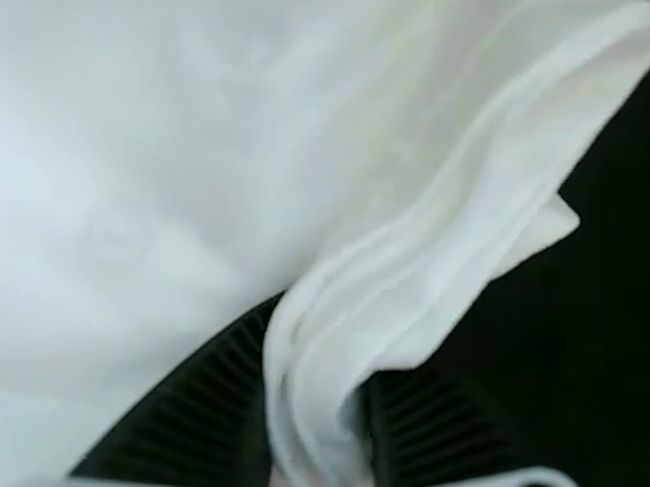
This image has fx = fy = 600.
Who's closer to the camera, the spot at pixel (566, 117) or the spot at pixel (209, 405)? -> spot at pixel (209, 405)
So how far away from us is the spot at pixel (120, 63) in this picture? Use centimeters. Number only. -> 13.7
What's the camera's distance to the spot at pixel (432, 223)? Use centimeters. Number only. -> 13.8
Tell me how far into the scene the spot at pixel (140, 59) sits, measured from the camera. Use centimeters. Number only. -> 13.7
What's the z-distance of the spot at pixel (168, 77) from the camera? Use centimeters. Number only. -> 13.9
